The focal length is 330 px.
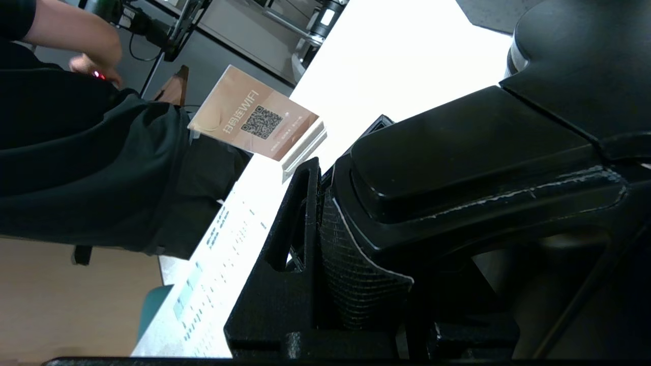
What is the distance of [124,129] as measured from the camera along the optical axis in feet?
2.199

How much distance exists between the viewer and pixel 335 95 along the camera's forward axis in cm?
47.8

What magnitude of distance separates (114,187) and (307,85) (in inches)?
16.99

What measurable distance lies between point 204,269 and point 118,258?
234.0 cm

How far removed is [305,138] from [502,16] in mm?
278

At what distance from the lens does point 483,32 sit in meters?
0.353

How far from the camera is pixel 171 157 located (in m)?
0.696

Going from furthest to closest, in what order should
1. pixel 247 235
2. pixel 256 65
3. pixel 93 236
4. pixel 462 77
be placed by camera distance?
pixel 256 65, pixel 93 236, pixel 247 235, pixel 462 77

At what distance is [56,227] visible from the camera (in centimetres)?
61.3

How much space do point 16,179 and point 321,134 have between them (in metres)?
0.532

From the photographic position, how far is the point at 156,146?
2.272 ft

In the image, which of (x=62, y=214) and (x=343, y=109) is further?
(x=62, y=214)

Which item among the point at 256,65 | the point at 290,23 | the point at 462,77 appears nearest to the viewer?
the point at 462,77

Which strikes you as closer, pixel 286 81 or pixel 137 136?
pixel 137 136

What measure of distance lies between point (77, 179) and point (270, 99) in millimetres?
446

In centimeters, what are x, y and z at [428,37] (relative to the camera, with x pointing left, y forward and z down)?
(-12.4, 39.8, -18.0)

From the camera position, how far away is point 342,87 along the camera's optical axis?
1.557ft

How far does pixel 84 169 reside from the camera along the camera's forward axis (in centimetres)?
62.1

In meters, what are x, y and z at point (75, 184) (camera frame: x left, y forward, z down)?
(0.467, 0.612, -0.003)

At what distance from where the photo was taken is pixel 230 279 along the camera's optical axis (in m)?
0.547

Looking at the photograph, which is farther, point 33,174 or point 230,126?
point 33,174

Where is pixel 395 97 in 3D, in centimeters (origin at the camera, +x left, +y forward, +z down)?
(-8.6, 40.6, -10.9)

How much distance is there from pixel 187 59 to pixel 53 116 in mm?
1005
